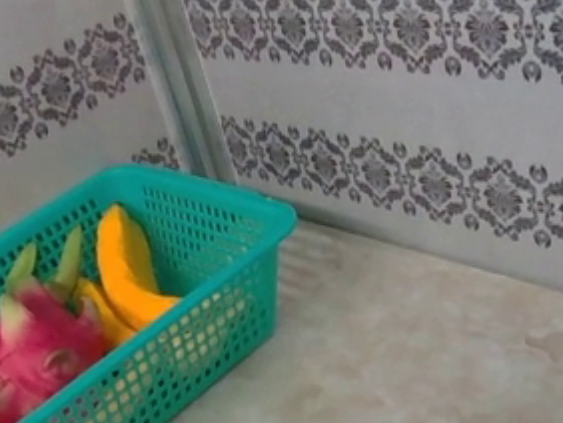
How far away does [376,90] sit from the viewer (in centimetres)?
65.2

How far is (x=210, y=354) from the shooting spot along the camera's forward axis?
597mm

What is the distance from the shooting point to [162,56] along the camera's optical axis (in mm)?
783

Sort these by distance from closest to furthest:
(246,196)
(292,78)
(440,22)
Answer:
1. (440,22)
2. (246,196)
3. (292,78)

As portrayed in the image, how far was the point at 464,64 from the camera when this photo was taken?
1.915 feet

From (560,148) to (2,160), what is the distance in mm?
459

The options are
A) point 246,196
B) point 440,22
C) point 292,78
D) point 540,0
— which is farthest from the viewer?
point 292,78

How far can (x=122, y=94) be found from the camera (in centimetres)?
77.3

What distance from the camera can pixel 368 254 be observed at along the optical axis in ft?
2.379

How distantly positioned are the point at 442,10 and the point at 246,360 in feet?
0.983

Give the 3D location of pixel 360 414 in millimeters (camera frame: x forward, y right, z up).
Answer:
(557, 55, -144)

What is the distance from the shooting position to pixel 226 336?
0.604 meters

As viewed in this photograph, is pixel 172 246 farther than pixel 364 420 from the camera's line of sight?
Yes

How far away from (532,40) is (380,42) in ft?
0.402

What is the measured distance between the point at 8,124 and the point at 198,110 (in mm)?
202

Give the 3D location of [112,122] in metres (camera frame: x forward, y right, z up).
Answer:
(0.770, -0.167, 0.087)

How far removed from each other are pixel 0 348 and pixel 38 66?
27.5 cm

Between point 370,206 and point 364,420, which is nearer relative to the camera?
point 364,420

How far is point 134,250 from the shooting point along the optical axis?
70.2cm

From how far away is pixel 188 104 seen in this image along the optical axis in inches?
31.84

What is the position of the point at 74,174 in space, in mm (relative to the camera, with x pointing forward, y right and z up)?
(752, -201, 36)

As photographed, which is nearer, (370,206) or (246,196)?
(246,196)

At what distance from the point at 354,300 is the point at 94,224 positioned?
25.7 cm
